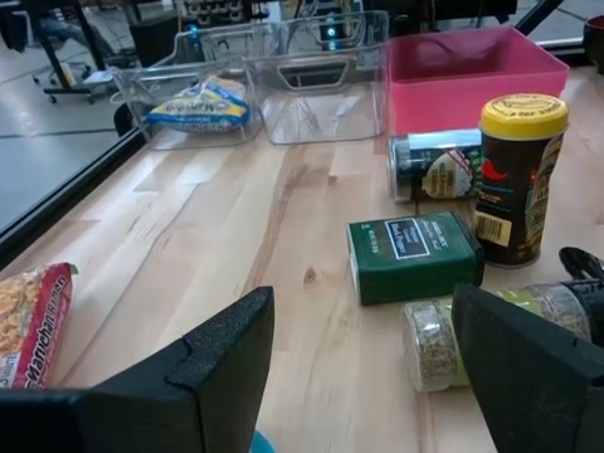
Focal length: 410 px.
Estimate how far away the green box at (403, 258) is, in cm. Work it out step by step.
True span ≈ 8.3 cm
Edges: (351, 265), (481, 249)
Span in the image = √((481 - 351)² + (265 - 249)²) = 131 px
Depth = focal length · true span / span in the image = 410 · 8.3 / 131 = 26.0 cm
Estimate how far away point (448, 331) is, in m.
0.19
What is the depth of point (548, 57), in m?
0.47
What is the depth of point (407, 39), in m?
0.63
